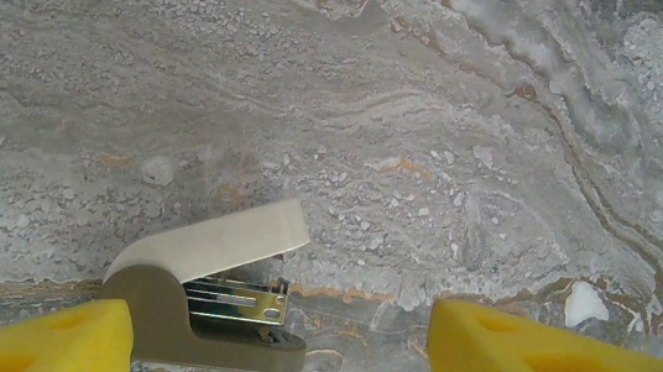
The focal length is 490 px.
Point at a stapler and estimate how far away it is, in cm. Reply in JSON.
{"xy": [199, 318], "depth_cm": 14.4}
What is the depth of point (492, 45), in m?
0.198
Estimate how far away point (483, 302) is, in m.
0.188
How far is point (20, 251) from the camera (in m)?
0.153
